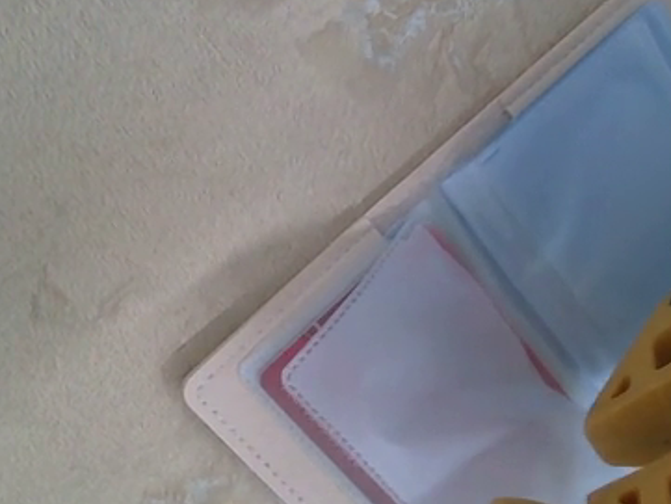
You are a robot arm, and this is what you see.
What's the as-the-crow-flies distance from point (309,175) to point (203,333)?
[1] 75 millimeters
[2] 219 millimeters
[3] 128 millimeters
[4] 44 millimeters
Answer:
[4]
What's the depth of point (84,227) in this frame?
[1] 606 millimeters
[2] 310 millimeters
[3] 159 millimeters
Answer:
[3]
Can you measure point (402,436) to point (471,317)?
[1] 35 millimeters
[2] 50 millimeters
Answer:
[1]
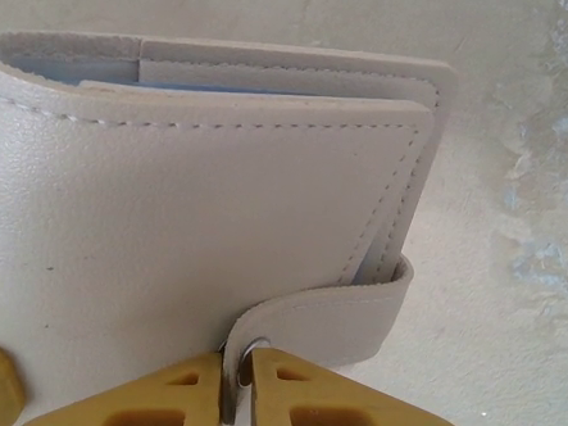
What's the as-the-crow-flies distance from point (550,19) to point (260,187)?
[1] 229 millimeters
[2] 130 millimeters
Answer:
[1]
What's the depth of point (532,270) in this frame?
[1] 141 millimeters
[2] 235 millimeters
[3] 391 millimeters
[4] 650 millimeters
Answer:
[2]
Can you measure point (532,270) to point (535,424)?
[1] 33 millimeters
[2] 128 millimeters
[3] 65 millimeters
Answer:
[3]
